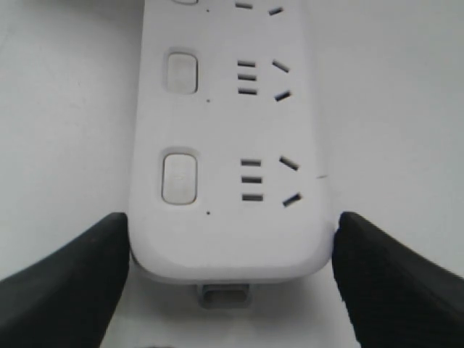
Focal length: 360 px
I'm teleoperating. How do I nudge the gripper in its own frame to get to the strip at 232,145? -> left 0.1 centimetres; up 3.6 centimetres; forward 0.7 centimetres
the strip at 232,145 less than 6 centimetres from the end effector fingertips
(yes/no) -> yes
